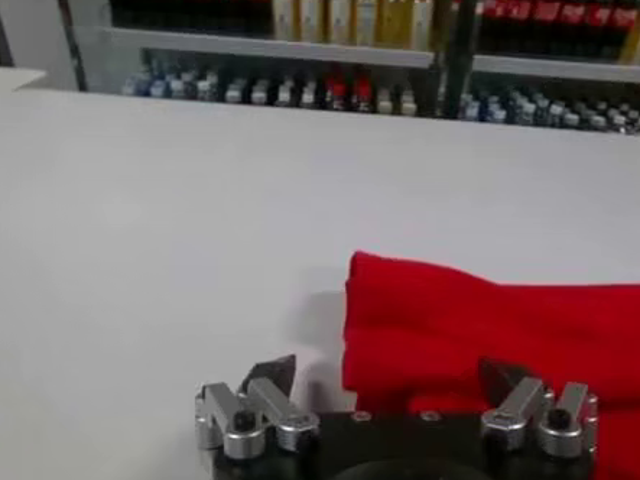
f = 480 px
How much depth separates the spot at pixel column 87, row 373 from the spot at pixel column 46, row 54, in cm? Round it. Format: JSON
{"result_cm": 172}
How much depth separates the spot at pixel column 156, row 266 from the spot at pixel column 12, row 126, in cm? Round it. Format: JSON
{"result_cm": 18}
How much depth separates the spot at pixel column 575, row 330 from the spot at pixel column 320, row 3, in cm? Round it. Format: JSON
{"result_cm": 98}
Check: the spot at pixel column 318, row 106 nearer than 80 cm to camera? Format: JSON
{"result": false}
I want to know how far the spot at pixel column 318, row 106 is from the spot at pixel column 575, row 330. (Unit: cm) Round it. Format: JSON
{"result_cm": 122}
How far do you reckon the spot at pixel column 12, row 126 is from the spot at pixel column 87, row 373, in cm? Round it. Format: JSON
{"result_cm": 37}
